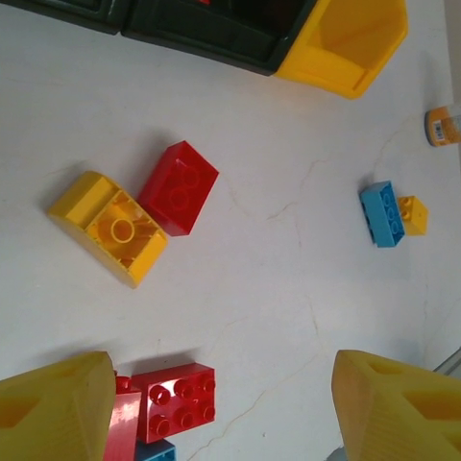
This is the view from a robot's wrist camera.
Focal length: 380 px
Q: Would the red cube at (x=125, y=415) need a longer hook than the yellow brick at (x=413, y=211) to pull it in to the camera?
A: no
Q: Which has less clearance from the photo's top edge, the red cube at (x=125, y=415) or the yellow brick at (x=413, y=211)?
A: the yellow brick
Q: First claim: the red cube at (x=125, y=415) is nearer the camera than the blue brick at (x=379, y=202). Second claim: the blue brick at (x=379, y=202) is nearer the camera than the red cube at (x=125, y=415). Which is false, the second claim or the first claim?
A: the second claim
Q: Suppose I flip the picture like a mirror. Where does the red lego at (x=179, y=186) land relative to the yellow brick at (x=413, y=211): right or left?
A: right
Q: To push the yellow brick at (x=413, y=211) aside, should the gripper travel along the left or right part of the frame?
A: right
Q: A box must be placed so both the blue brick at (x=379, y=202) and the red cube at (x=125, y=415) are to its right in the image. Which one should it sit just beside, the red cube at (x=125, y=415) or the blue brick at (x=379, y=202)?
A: the red cube
